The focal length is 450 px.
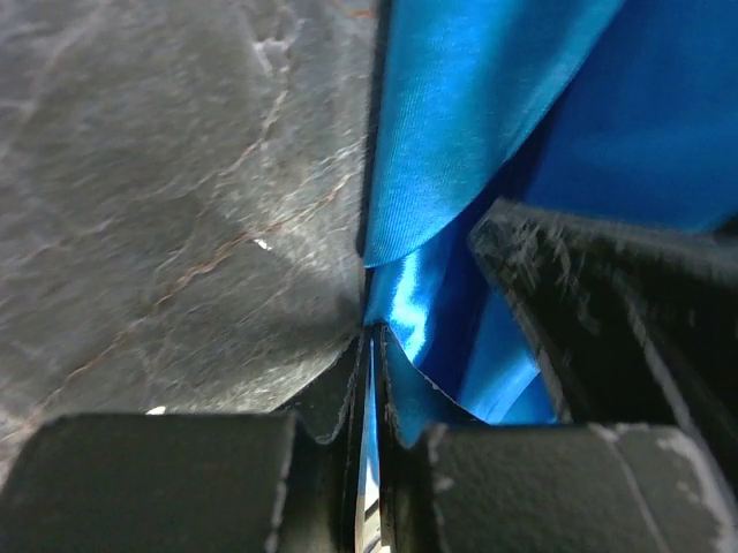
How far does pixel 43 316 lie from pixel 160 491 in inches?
2.00

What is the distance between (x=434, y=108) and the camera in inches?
4.06

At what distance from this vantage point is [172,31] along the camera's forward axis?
0.06 meters

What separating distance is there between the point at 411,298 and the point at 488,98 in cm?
6.4

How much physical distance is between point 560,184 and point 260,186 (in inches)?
3.24

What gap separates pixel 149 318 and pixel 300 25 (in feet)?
0.19

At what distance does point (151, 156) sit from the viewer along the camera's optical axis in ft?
0.22

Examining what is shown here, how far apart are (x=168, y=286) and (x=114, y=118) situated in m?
0.03

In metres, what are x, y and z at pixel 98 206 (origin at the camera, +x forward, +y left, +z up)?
(0.065, 0.040, 0.010)

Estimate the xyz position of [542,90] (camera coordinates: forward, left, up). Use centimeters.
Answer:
(11.2, -4.2, 4.7)

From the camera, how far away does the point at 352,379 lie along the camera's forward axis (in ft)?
0.32

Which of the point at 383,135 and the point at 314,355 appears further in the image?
the point at 314,355

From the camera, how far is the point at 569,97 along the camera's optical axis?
11.7cm

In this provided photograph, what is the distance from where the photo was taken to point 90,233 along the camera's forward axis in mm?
66

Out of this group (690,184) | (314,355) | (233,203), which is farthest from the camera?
(314,355)

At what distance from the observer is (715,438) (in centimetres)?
6.5

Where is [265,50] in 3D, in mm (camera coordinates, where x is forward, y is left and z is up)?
(71, 17, 36)

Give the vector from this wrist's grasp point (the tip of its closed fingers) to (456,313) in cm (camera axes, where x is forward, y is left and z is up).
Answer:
(0.7, -2.9, 0.6)

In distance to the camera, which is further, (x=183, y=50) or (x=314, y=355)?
(x=314, y=355)

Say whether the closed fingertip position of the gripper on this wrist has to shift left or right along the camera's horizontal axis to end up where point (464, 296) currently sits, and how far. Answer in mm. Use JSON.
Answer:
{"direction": "right", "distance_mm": 31}

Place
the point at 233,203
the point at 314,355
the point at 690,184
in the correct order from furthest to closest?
1. the point at 314,355
2. the point at 690,184
3. the point at 233,203

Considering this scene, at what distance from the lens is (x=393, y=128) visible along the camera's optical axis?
0.10m

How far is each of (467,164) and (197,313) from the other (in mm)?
75

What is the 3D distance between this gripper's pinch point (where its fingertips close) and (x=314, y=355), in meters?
0.02

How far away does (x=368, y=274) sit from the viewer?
13.4 cm

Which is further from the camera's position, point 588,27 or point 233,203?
point 588,27
